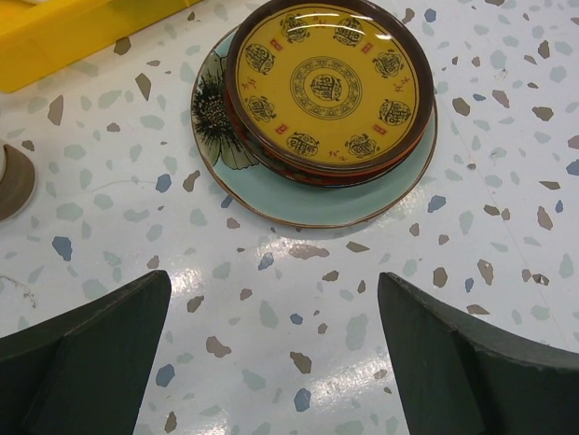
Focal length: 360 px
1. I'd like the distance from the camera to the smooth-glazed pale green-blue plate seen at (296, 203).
274 millimeters
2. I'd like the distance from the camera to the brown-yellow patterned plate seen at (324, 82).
273 millimeters
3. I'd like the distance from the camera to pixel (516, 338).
82 millimeters
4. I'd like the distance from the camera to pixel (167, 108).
308 millimeters
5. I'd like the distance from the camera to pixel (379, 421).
257 millimeters
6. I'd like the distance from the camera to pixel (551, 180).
311 millimeters
